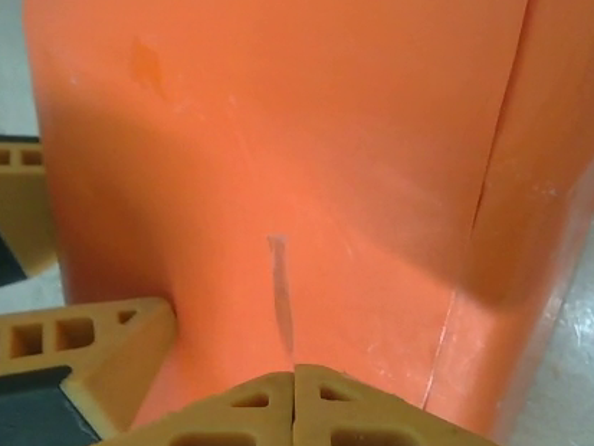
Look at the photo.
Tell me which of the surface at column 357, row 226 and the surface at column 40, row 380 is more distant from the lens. The surface at column 40, row 380
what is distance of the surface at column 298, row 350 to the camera Roughly 14.1 cm
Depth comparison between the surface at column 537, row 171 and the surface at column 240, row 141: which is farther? The surface at column 240, row 141
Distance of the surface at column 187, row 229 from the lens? Roughly 14.9 cm
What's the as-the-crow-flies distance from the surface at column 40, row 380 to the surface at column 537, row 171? Roughly 12.1 cm
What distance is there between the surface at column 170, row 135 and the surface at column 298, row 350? Roughly 6.1 cm
